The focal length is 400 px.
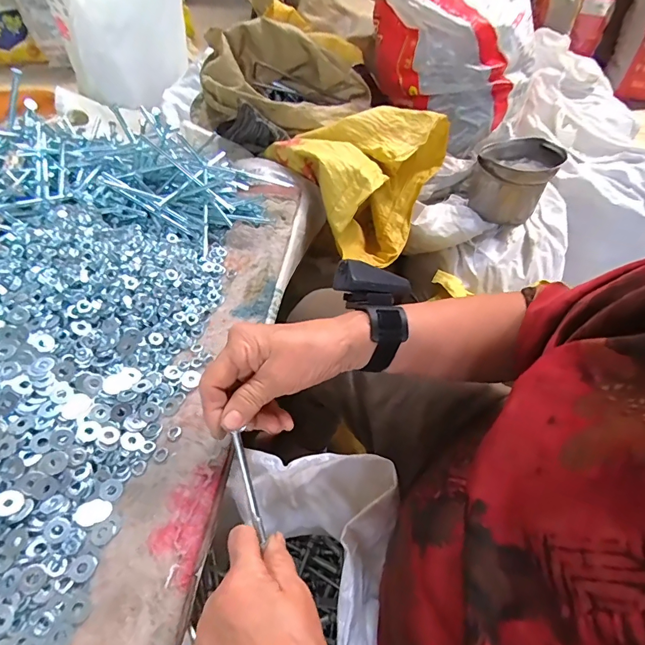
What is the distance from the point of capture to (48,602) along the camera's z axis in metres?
0.31

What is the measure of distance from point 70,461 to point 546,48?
135.7 centimetres

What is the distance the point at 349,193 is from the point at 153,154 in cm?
27.5

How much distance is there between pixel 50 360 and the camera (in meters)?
0.39

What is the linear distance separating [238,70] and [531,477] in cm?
80.4

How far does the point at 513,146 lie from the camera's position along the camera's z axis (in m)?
0.78

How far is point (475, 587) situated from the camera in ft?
0.76

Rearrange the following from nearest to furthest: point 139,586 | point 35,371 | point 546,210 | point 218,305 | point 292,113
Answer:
1. point 139,586
2. point 35,371
3. point 218,305
4. point 292,113
5. point 546,210

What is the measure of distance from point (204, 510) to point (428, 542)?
185 millimetres

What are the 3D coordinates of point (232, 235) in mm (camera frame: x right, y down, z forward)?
(-120, -116, 538)

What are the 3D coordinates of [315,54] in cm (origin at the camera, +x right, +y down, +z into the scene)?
(-1.3, -48.0, 72.3)

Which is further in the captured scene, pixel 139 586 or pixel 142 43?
pixel 142 43

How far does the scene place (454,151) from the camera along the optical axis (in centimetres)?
86.4

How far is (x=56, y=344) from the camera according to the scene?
40.3cm

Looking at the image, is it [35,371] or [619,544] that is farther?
[35,371]

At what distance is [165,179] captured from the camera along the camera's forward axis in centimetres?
58.7

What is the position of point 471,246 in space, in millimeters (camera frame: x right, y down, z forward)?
(284, -144, 770)

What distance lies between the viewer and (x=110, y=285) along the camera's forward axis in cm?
43.7

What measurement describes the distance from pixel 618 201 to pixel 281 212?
2.636ft

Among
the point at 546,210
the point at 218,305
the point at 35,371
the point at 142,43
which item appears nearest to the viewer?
the point at 35,371

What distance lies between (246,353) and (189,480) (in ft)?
0.46

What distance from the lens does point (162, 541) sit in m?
0.33

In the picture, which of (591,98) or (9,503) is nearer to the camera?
(9,503)
